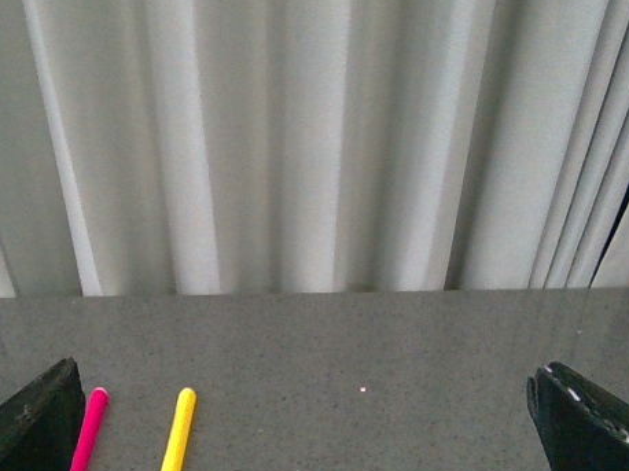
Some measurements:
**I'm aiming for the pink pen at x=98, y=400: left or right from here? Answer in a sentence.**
To grasp the pink pen at x=98, y=400, the jaws have to slide left.

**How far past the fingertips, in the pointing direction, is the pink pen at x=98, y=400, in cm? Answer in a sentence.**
Along where the gripper points, the separation between its tips and the pink pen at x=98, y=400 is 28.6 centimeters.

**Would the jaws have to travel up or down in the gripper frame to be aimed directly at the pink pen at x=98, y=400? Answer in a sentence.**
To aim directly at the pink pen at x=98, y=400, the end effector must shift, in its own frame, down.

